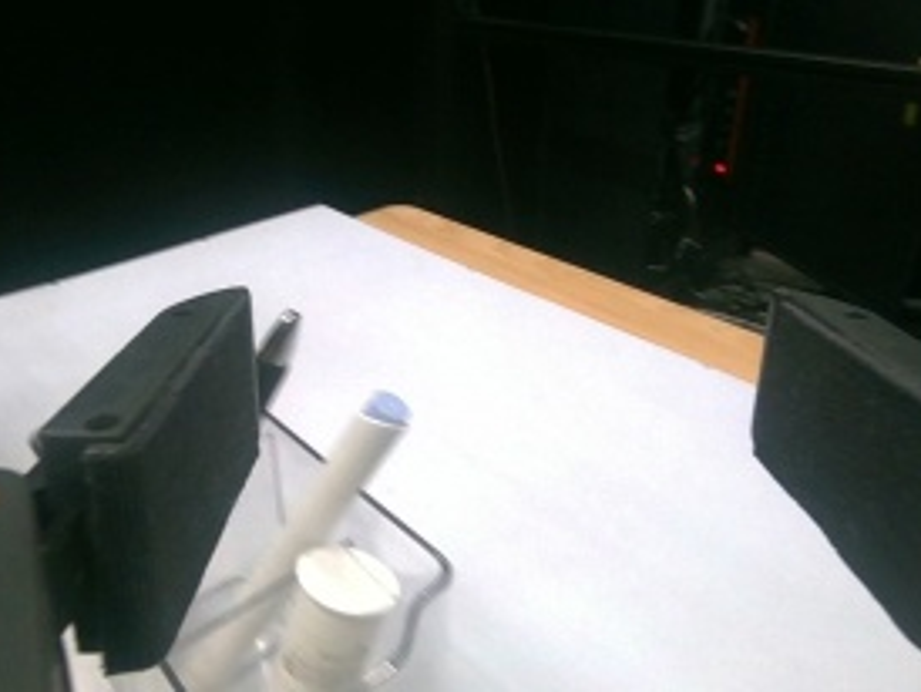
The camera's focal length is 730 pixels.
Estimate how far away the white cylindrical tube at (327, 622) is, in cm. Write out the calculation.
True span ~ 2.3 cm
Opposite edges: (288, 613), (374, 633)
Span in the image = sqrt((374 - 288)**2 + (633 - 613)**2) = 88 px
Depth = focal length * true span / span in the image = 730 * 2.3 / 88 = 19.1 cm
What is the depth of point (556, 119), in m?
1.69
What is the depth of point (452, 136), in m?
1.50
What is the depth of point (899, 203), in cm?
174.4
